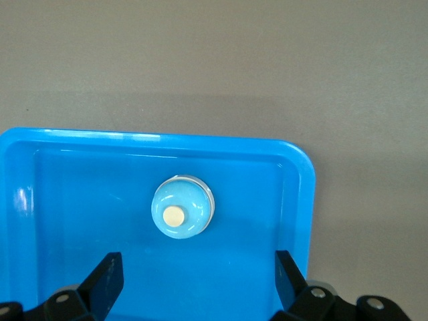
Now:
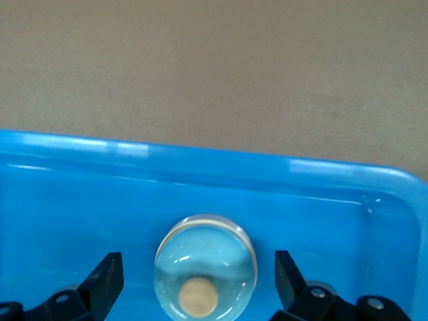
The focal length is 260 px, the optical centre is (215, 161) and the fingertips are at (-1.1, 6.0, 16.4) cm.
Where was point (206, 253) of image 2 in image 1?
[180, 194]
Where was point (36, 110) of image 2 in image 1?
[77, 115]
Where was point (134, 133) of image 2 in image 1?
[136, 126]
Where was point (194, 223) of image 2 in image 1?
[175, 179]
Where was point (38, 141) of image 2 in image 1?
[81, 134]
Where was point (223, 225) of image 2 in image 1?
[192, 180]
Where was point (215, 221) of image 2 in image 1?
[186, 178]
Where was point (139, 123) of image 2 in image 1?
[139, 120]
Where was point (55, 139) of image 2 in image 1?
[90, 133]
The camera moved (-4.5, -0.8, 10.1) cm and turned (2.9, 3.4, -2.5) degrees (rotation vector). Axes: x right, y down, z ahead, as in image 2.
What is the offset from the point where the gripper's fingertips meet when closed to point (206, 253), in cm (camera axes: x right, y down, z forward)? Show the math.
Same point in image 1: (180, 194)
Lens distortion: small
Corrected for the turn = (180, 194) rotated by (-2.9, -3.4, 2.5) degrees = (162, 206)
Disparity in y = 206 - 253 = -47 px
Pixels from centre = 206 - 161 = 45 px
Depth = (focal length * move down - pixels from centre * move ahead) / disparity = (260 * (-0.8) - 45 * 10.1) / (-47) = (-208 - 454.5) / (-47) = -662.5 / (-47) = 14.1 cm
Right of the camera = (x - centre x) * depth / focal length = (206 - 215) * 14.1 / 260 = -0.5 cm
Down from the camera = (y - centre y) * depth / focal length = (253 - 161) * 14.1 / 260 = 5.0 cm
Offset = (right, down, depth) - fingertips = (-0.5, 5.0, 14.1) - (-1.1, 6.0, 16.4) = (0.6, -1.0, -2.3) cm
Between the fingers? maybe
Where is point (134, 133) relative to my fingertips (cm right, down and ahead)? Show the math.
Same point in image 1: (136, 126)
Lens distortion: small
Corrected for the turn = (136, 126) rotated by (-2.9, -3.4, 2.5) degrees = (121, 135)
Disparity in x = 121 - 134 = -13 px
Pixels from centre = 121 - 215 = -94 px
Depth = (focal length * move right - pixels from centre * move ahead) / disparity = (260 * (-4.5) - (-94) * 10.1) / (-13) = (-1170 - (-949.4)) / (-13) = -220.6 / (-13) = 17.0 cm
Right of the camera = (x - centre x) * depth / focal length = (134 - 215) * 17.0 / 260 = -5.3 cm
Down from the camera = (y - centre y) * depth / focal length = (133 - 161) * 17.0 / 260 = -1.8 cm
Offset = (right, down, depth) - fingertips = (-5.3, -1.8, 17.0) - (-1.1, 6.0, 16.4) = (-4.2, -7.8, 0.6) cm
Between the fingers? no
